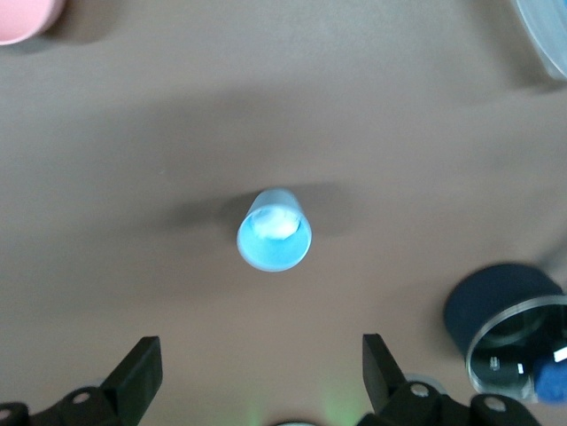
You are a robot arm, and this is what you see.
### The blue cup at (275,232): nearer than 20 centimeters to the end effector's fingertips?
no

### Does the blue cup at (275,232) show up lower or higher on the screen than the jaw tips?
higher

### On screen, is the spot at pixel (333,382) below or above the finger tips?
below

